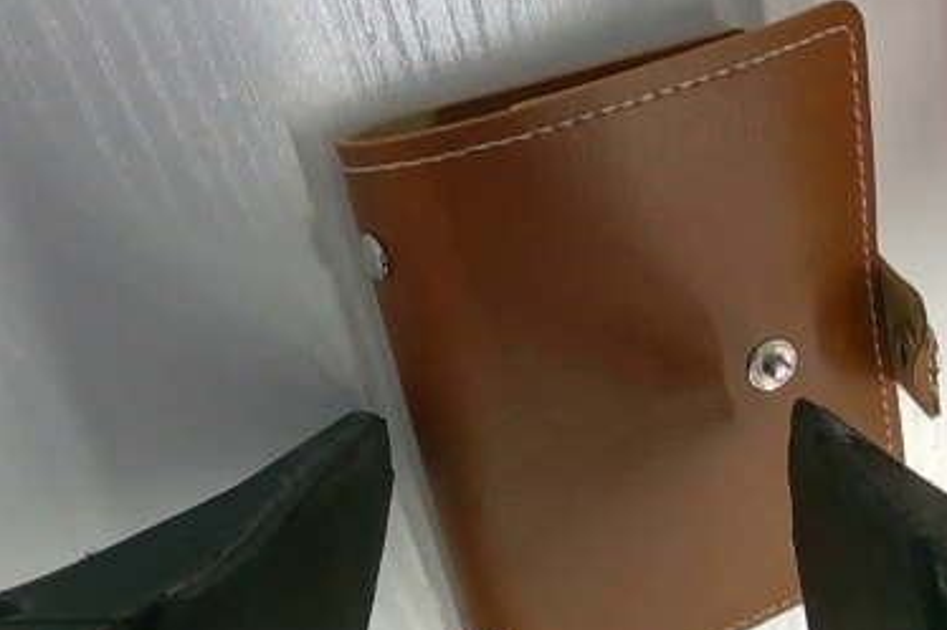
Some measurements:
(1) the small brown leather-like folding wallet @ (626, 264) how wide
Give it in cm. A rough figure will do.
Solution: 8 centimeters or so.
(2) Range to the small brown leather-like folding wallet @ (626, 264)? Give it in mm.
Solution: It's 145 millimeters away.
